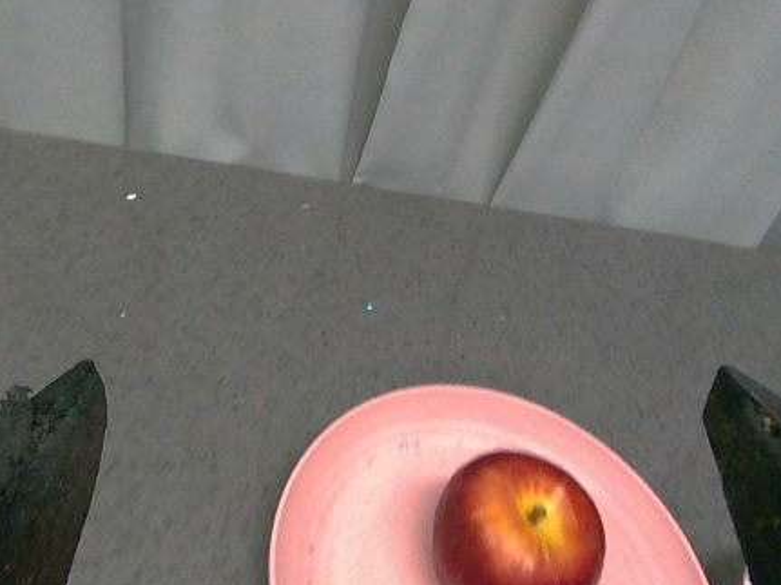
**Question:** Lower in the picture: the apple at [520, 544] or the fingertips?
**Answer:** the apple at [520, 544]

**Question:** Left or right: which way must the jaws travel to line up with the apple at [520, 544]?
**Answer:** right

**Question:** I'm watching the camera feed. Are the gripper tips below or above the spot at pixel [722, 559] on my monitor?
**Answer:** above

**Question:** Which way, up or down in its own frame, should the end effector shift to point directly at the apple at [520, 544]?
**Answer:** down

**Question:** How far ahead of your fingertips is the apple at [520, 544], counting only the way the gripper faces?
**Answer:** about 13.3 centimeters

